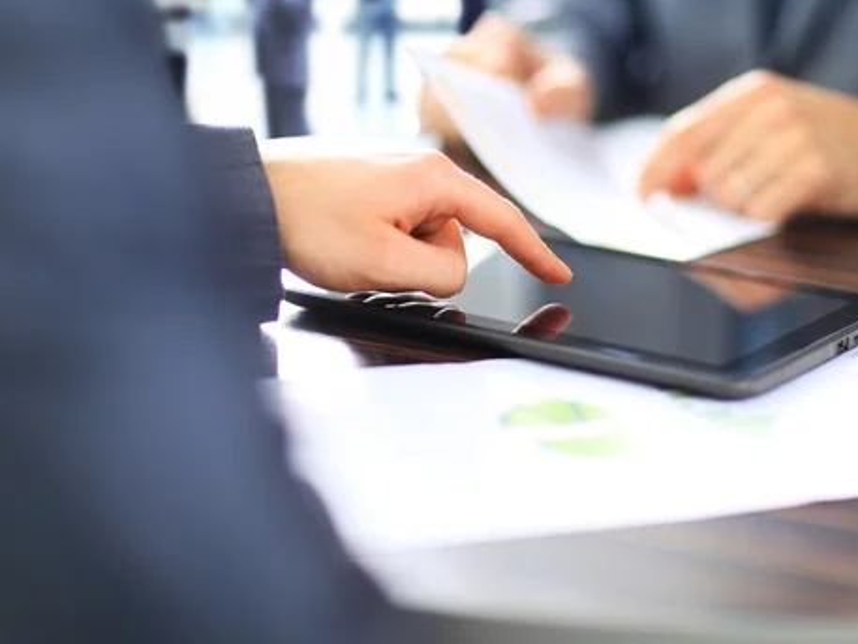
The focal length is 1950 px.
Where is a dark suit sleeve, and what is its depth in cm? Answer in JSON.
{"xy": [246, 218], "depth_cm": 87.7}
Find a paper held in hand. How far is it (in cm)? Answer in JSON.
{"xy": [581, 169], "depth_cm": 128.6}
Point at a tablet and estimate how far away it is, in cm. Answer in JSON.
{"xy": [635, 320], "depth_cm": 90.8}
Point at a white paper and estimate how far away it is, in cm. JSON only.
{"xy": [601, 451], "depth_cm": 77.5}
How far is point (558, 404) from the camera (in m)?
0.822
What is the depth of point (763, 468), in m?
0.768
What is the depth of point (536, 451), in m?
0.772
